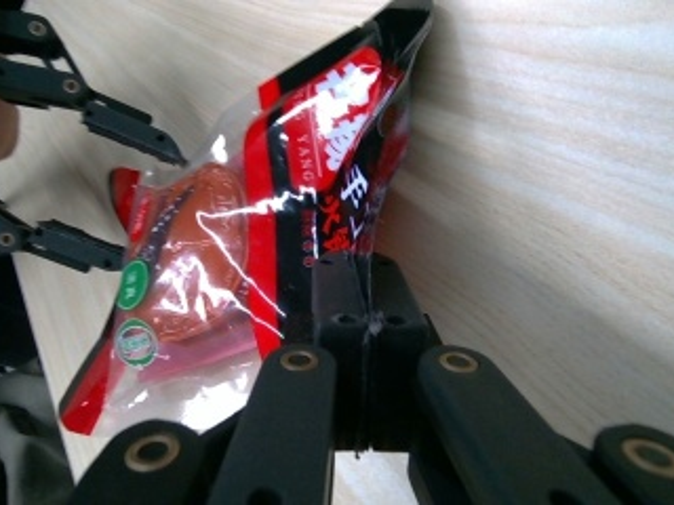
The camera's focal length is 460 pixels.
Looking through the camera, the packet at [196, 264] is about 126 millimetres away.
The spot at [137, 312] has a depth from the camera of 133 millimetres.
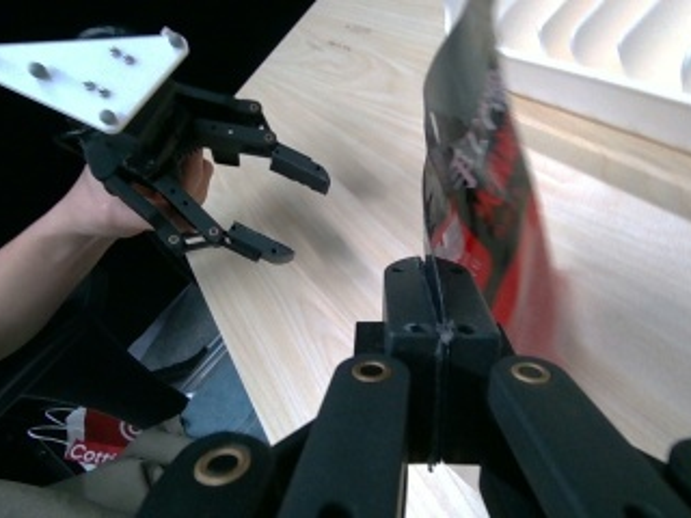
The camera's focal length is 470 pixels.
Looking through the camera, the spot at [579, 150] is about 253 millimetres away.
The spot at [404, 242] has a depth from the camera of 304 millimetres.
